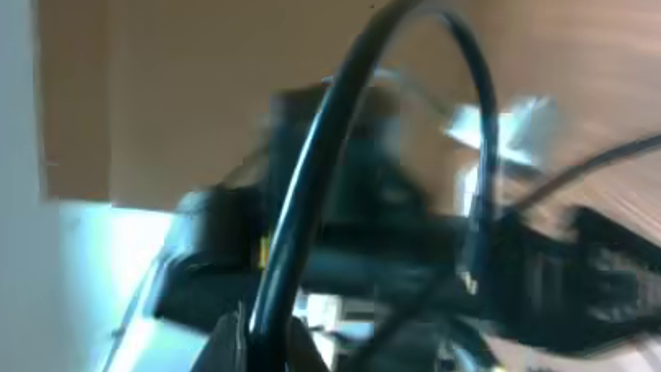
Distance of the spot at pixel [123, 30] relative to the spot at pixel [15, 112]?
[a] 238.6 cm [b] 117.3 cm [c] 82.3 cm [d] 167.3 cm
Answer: d
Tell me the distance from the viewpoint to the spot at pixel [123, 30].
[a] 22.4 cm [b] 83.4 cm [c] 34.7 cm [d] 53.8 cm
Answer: b
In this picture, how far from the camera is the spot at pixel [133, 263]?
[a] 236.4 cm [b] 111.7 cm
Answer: a
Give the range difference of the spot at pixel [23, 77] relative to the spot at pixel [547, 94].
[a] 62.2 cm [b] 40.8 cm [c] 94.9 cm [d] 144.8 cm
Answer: d
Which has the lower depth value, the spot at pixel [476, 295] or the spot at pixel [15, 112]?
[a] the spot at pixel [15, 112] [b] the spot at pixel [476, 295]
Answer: b
